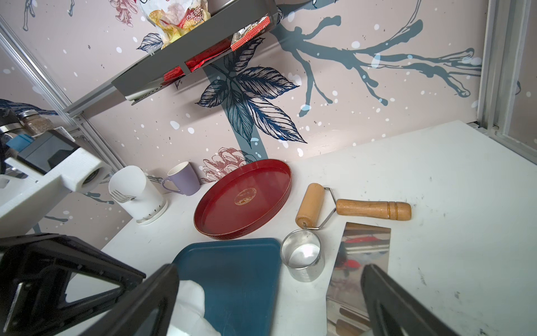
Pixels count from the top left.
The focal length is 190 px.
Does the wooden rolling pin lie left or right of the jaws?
right
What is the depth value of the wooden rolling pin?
approximately 0.312 m
